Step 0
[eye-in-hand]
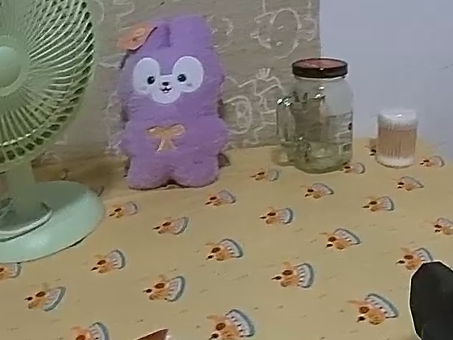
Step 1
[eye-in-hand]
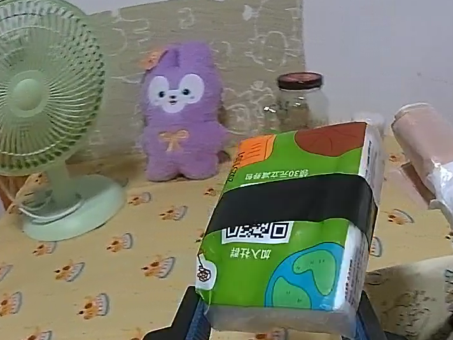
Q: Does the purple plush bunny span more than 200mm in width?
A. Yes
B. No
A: B
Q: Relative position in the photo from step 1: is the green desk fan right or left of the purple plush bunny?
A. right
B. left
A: B
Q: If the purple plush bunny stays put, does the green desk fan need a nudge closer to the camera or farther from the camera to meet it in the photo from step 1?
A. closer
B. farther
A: B
